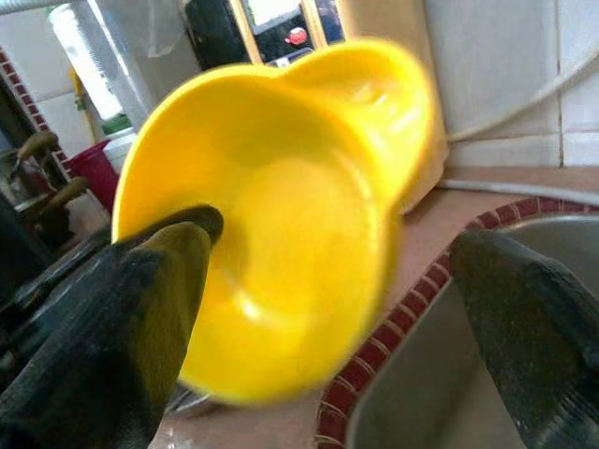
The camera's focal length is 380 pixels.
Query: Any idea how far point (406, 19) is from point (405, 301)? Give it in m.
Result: 0.265 meters
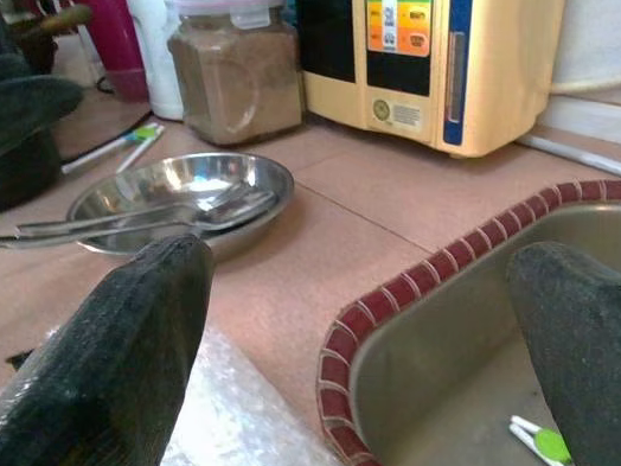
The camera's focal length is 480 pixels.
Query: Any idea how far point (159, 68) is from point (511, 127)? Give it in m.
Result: 0.405 meters
